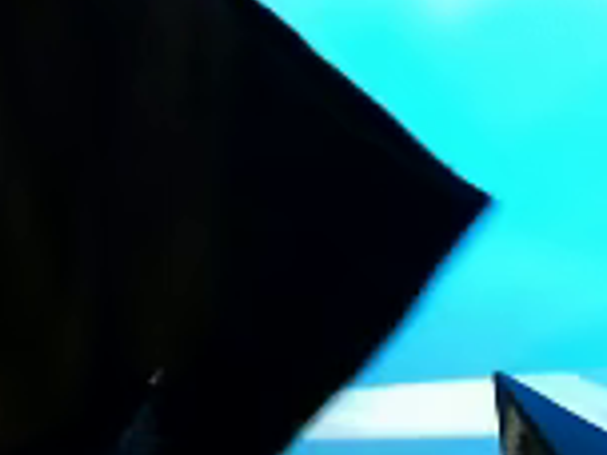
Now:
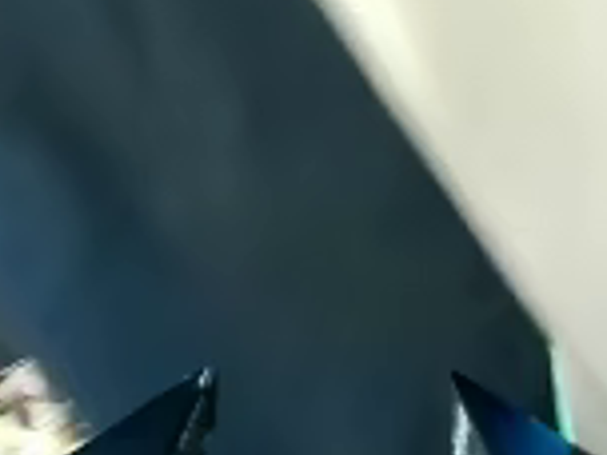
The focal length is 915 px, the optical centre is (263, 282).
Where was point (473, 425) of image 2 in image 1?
on the gripper
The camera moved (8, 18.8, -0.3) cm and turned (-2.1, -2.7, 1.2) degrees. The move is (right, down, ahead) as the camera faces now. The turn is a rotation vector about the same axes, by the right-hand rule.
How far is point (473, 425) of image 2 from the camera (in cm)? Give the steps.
Match in image 1: it moves with the camera, so can't triangulate
Estimated depth ≈ 14.5 cm
